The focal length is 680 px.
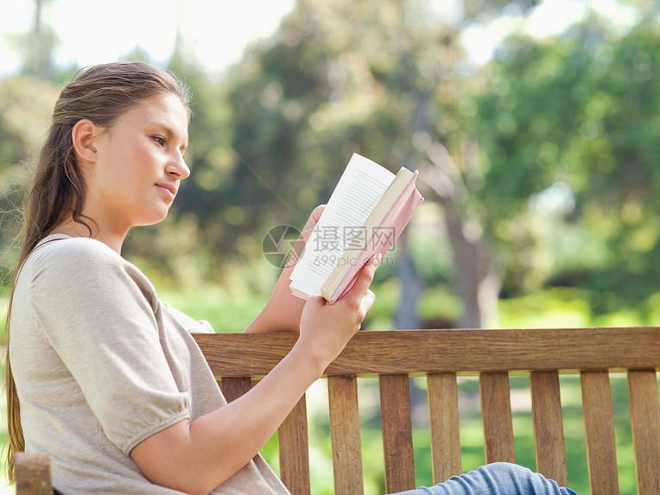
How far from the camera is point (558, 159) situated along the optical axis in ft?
23.1

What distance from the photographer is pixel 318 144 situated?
804cm

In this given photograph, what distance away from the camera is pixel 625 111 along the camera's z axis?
674 cm

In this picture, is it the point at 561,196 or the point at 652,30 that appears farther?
the point at 561,196

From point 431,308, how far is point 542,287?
1977 millimetres

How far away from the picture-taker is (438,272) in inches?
464

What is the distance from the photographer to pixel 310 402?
4519mm

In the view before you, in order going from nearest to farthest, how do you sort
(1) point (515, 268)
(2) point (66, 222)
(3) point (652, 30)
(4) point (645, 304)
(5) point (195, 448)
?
(5) point (195, 448) → (2) point (66, 222) → (3) point (652, 30) → (4) point (645, 304) → (1) point (515, 268)

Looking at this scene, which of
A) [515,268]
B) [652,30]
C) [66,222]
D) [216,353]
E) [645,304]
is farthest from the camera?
[515,268]

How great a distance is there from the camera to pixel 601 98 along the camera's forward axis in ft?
22.4

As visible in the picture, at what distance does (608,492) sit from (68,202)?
45.0 inches

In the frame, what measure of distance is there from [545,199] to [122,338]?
7.95 metres

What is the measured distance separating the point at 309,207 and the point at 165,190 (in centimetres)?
651

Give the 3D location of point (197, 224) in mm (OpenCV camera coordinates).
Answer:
(-1793, -315, 9123)

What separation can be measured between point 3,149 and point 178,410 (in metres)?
9.49

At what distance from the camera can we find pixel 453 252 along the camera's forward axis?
29.5ft

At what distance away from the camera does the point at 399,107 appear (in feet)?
26.5

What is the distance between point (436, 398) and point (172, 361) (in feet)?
1.92

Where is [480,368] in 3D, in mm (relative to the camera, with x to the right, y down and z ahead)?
(294, 236, 1319)

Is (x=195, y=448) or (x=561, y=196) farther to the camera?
(x=561, y=196)

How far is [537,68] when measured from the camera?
7.14 meters

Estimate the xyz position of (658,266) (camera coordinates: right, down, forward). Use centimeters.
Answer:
(343, 20, 706)

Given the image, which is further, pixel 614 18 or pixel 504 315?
pixel 504 315
